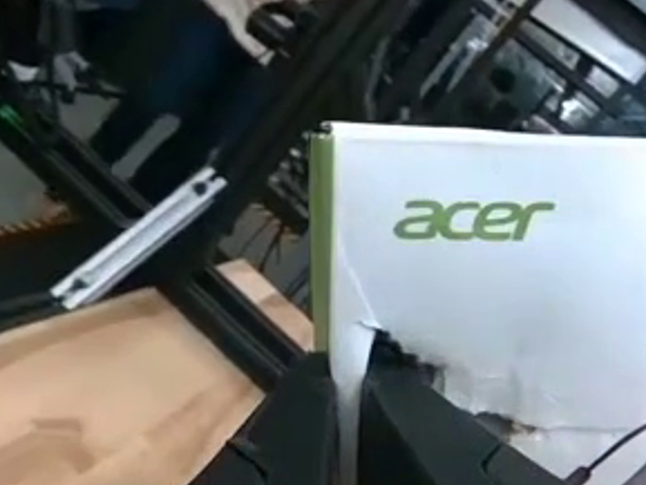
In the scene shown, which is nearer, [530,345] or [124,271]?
[530,345]

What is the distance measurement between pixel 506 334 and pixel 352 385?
0.99 inches

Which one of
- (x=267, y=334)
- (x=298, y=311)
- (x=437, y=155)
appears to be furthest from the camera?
(x=298, y=311)

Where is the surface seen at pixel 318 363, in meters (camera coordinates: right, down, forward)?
(-0.001, 0.017, 0.100)

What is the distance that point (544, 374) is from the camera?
10.7 cm

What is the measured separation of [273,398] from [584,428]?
5.1 centimetres

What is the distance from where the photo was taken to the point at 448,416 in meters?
0.082

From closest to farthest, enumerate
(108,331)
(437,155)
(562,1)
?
1. (437,155)
2. (108,331)
3. (562,1)

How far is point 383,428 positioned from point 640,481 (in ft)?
0.179

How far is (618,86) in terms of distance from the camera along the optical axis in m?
3.631

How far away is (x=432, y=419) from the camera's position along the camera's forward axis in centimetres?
8.1

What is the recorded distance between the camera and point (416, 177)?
9.8cm

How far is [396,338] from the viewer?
10.2 cm

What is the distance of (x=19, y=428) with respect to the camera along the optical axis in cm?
36.5

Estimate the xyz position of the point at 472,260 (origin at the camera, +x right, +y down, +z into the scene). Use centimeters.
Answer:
(2.1, 0.3, 10.2)

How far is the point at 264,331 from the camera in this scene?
61.1 cm

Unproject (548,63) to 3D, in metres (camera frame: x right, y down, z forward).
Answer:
(1.079, -0.855, 3.577)

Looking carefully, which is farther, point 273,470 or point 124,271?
point 124,271

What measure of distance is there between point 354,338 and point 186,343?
0.467 metres

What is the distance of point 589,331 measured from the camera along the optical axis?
107 mm

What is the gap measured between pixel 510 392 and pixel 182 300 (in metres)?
0.497

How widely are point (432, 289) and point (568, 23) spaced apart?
3797 mm

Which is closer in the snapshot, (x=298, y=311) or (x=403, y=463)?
(x=403, y=463)
